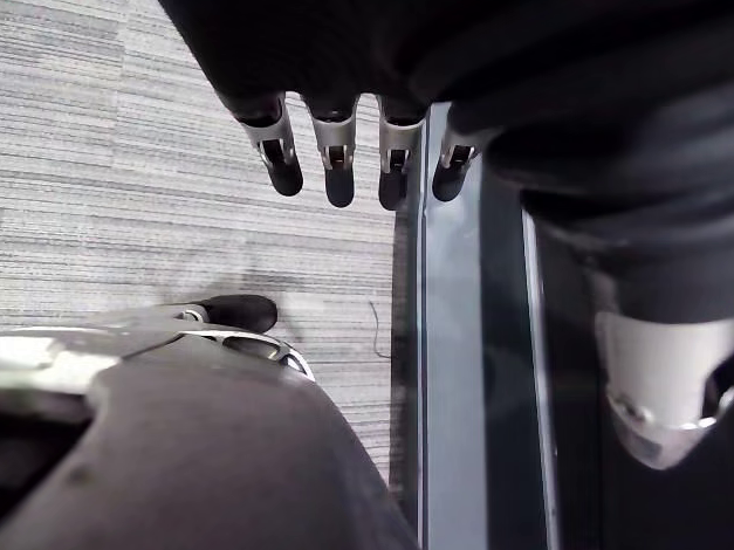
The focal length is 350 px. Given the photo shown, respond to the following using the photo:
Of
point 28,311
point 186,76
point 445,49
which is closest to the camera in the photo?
point 445,49

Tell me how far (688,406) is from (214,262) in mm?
580

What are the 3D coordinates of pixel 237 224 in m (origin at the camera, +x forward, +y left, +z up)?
(0.581, 0.208, 0.081)

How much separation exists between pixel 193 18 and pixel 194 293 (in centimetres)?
54.2

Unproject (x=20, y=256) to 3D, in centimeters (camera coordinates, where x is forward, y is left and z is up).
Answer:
(49.6, 46.9, 2.4)

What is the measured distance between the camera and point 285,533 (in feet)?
0.213

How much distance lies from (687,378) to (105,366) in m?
0.150

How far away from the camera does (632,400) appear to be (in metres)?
0.086

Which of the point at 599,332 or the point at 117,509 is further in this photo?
the point at 599,332

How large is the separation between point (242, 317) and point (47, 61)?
465mm

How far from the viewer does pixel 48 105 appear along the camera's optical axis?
0.527m

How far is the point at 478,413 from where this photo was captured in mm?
509

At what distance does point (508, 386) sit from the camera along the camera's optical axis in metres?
0.530

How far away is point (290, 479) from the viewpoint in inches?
3.04

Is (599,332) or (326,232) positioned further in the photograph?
(326,232)

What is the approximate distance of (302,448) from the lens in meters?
0.087

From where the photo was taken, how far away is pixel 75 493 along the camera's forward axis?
0.063 m

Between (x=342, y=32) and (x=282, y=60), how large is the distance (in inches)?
0.64

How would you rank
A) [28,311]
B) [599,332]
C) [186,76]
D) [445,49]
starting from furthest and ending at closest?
[186,76], [28,311], [599,332], [445,49]

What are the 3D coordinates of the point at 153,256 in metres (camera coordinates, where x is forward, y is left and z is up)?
(0.542, 0.316, 0.027)

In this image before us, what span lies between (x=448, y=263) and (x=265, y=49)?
484mm

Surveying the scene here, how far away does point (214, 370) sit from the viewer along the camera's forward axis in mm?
113
